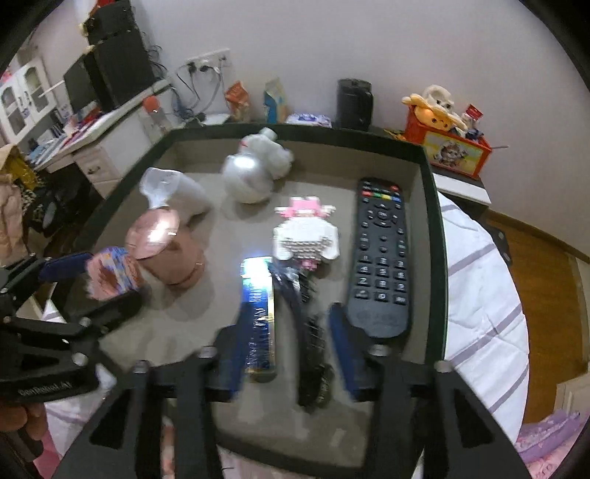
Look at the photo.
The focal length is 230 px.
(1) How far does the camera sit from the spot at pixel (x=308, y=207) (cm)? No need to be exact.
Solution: Depth: 17 centimetres.
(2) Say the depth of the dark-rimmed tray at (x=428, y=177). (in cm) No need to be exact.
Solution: Estimated at 15 centimetres.
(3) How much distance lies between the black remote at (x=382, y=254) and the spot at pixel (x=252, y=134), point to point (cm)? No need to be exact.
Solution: About 17 centimetres.
